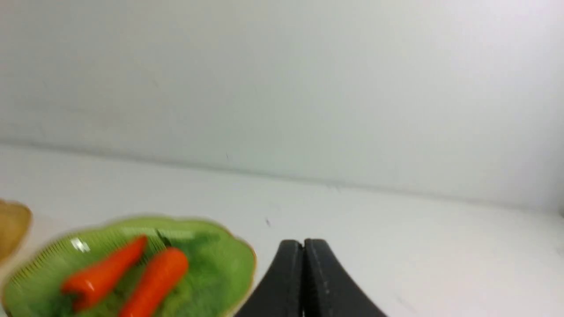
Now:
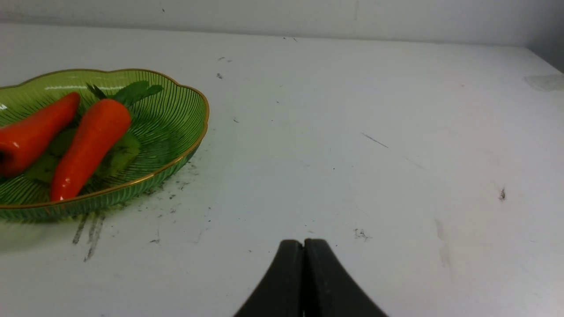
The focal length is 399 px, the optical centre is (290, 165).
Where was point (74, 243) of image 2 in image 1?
out of view
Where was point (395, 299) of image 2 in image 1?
out of view
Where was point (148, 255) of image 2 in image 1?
out of view
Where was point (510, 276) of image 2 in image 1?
out of view
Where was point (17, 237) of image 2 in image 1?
out of view
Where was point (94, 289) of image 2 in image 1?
out of view
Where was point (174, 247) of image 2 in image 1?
out of view
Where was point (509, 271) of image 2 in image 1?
out of view
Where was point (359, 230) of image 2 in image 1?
out of view
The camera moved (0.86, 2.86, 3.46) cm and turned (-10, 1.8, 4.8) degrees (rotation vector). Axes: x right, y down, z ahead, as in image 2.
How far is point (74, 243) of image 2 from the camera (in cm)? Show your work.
In image 1: out of view, so can't triangulate
Depth by eye ≈ 30.7 cm
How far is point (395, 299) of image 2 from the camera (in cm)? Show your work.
In image 1: out of view, so can't triangulate
Depth by eye ≈ 27.8 cm
